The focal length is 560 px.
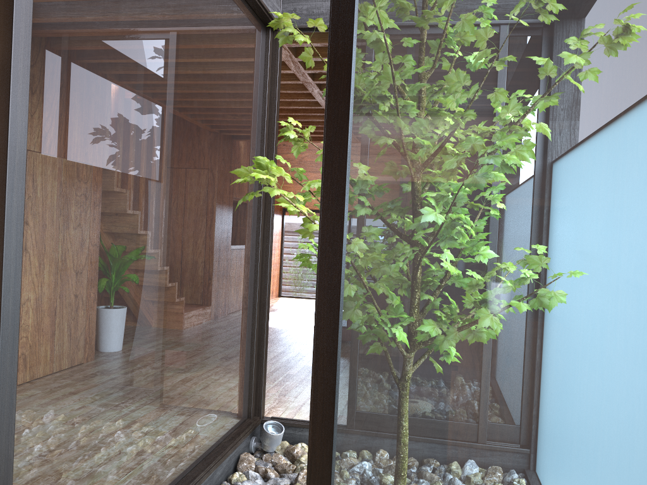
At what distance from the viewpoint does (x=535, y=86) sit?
1.03m

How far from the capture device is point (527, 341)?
1029 millimetres

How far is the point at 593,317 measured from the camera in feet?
3.31

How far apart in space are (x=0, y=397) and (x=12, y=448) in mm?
139

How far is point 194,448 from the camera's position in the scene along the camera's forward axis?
2523mm

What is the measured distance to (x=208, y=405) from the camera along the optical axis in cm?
265

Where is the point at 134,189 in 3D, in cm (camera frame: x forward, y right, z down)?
(191, -68, -19)

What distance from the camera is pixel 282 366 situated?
15.2 feet

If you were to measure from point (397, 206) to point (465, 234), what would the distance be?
14 cm

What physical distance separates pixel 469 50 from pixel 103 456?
64.3 inches

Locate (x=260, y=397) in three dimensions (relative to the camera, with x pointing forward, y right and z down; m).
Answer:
(3.26, -0.42, 0.88)

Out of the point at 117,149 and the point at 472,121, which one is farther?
the point at 117,149

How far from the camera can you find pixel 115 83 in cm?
177

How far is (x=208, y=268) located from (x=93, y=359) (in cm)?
89

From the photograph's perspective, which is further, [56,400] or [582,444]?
[56,400]

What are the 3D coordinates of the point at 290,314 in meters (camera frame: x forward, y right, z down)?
(7.68, -0.57, 0.95)

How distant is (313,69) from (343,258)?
327 cm

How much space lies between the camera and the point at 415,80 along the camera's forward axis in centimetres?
106

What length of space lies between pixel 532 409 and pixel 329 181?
22.3 inches

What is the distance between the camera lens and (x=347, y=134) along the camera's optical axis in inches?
42.2

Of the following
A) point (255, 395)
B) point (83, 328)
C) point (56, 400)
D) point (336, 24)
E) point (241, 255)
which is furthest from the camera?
point (255, 395)

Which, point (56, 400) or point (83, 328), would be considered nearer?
point (56, 400)

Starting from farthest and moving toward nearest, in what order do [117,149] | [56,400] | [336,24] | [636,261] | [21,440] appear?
[117,149], [56,400], [21,440], [336,24], [636,261]
